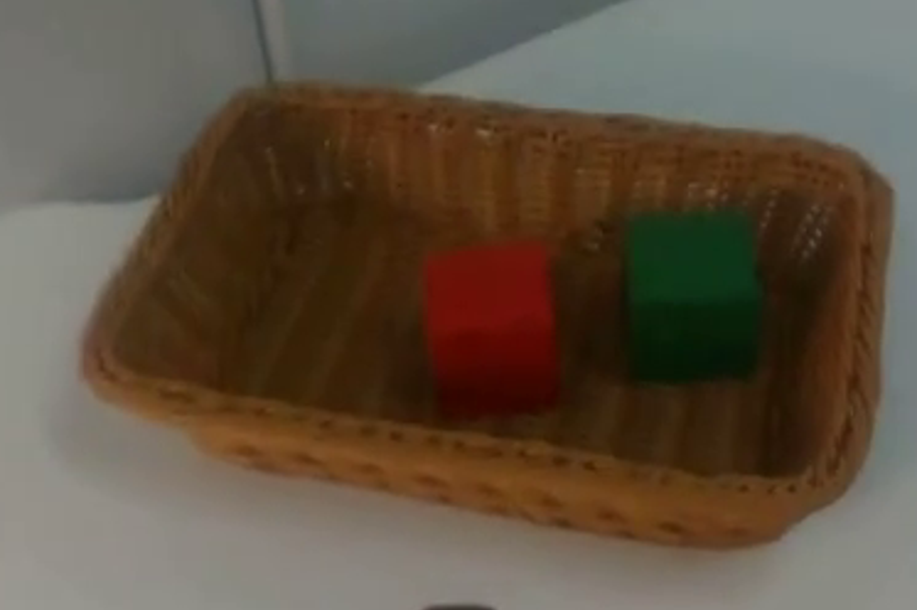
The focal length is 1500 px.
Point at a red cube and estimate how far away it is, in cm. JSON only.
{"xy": [490, 328], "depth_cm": 56.7}
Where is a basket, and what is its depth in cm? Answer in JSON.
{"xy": [256, 320], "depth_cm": 64.5}
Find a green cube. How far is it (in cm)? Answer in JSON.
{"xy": [692, 284], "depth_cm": 57.7}
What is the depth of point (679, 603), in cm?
55.4
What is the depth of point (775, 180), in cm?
62.9
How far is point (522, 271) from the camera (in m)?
0.586
